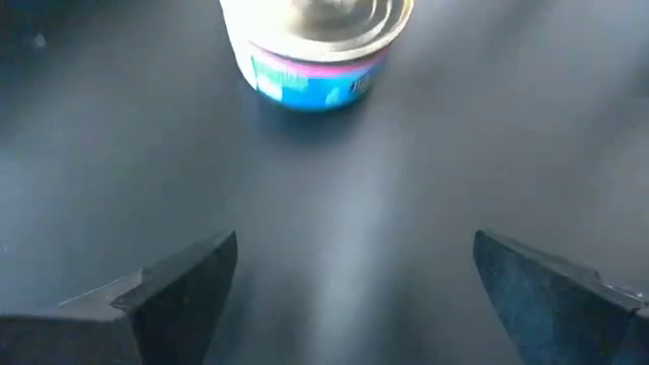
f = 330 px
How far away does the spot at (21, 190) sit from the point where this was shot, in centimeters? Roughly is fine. 14
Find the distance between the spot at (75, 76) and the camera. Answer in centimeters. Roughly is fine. 16
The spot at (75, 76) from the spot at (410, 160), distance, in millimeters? 170
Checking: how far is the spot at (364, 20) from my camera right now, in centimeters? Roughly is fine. 13
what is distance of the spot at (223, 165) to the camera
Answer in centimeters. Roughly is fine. 15
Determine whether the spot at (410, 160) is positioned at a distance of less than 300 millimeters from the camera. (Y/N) Y
